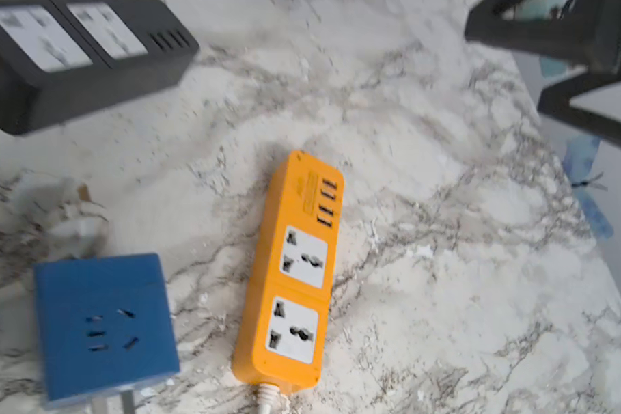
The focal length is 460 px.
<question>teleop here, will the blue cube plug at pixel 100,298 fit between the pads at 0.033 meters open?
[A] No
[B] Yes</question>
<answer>[A]</answer>
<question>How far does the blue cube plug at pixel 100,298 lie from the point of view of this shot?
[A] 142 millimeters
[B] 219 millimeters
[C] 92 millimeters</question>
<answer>[B]</answer>
